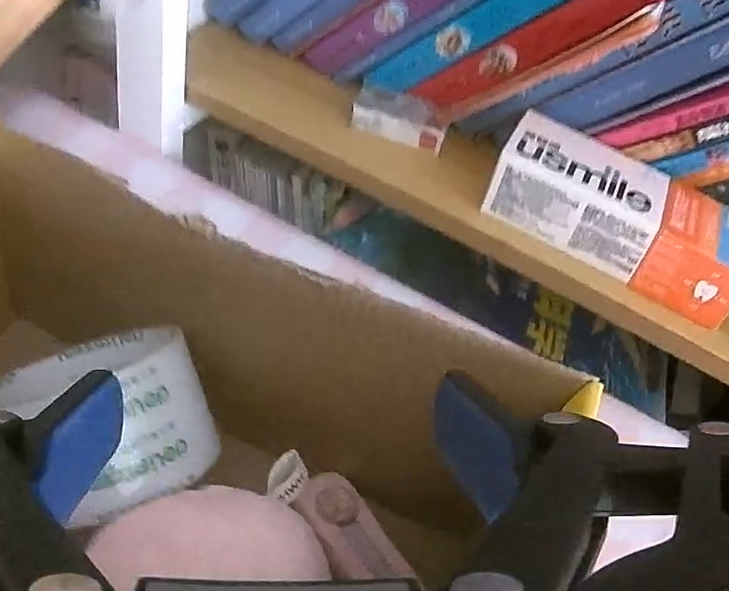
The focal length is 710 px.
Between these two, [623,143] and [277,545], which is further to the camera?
[623,143]

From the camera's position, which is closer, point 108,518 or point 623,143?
point 108,518

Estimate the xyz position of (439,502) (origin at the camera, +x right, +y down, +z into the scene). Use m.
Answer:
(0.029, 0.078, 0.263)

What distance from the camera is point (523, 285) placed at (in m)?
0.477

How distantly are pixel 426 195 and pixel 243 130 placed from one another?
116 mm

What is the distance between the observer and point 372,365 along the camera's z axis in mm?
230

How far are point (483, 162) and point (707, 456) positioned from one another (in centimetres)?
32.8

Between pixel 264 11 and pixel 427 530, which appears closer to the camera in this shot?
pixel 427 530

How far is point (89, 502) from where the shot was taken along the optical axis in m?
0.204

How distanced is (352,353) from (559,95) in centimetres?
21.8

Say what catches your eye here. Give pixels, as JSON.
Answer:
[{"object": "pink stick", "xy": [346, 519]}]

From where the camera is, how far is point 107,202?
23.3 centimetres

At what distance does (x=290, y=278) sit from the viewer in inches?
8.73

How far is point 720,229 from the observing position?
0.343 meters

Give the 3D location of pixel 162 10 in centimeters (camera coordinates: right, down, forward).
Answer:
(-10.8, -15.5, 35.6)

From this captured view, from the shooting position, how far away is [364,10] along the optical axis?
0.398 m

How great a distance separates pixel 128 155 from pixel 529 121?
0.775ft

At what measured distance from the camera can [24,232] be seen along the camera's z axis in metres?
0.266
